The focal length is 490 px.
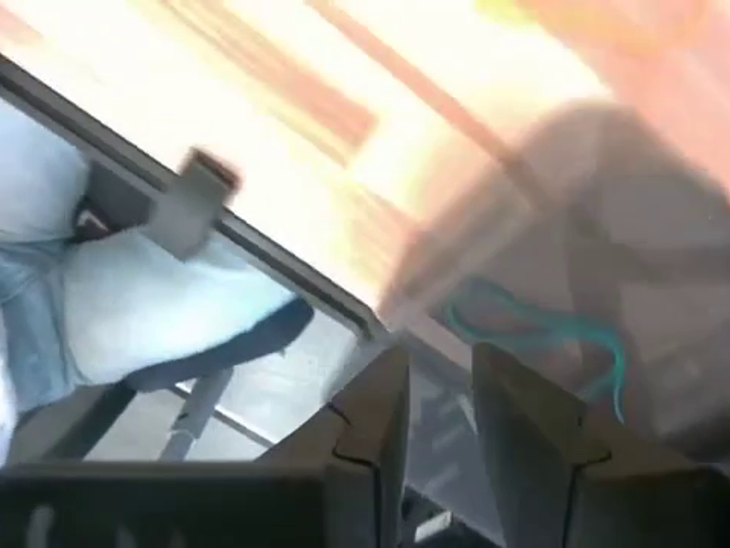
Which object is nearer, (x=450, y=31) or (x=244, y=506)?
(x=244, y=506)

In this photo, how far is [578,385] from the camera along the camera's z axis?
245 mm

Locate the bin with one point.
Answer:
(653, 261)

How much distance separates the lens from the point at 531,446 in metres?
0.071

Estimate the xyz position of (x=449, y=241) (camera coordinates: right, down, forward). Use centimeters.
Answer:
(3.8, -1.4, 21.7)

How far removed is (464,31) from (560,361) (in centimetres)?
15.8

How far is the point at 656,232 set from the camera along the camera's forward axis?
0.623 ft

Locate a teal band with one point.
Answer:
(537,338)

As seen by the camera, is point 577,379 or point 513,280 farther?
point 577,379

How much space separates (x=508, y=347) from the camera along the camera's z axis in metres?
0.243

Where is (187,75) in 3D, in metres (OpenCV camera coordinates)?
(-0.071, -0.080, 0.204)

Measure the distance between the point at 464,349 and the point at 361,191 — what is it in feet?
0.321

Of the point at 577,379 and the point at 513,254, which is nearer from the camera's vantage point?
the point at 513,254

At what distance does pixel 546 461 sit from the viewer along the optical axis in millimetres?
66

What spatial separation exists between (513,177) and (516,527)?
143mm

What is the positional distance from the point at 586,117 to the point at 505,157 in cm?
3.2

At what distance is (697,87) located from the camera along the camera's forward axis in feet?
0.521

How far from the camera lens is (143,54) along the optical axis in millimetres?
204

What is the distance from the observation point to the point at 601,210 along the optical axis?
19.1 centimetres
